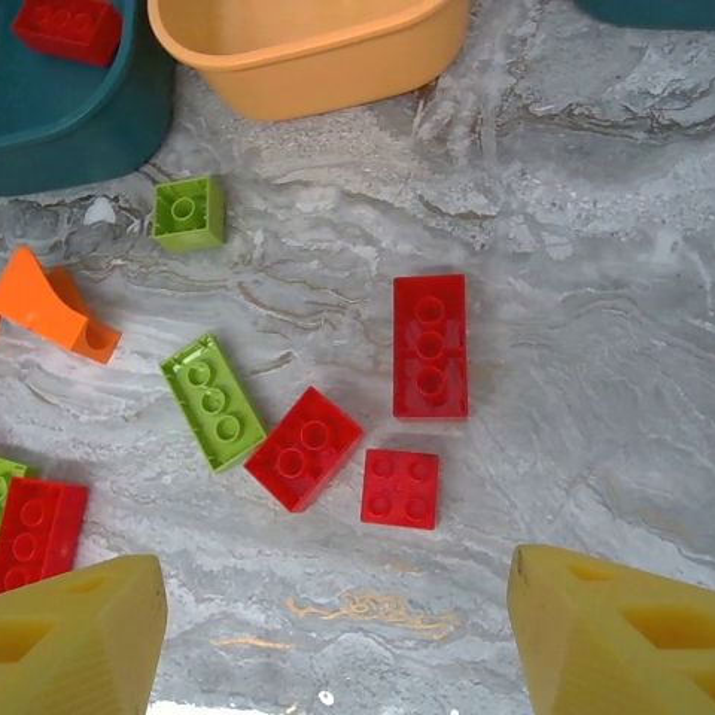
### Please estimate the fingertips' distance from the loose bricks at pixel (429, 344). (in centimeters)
17.3

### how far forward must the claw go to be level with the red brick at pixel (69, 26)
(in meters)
0.339

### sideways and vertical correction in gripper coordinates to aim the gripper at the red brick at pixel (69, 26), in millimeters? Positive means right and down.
-160, -106

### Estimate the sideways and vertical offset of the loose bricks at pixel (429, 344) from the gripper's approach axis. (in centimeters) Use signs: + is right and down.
4.3, 3.2

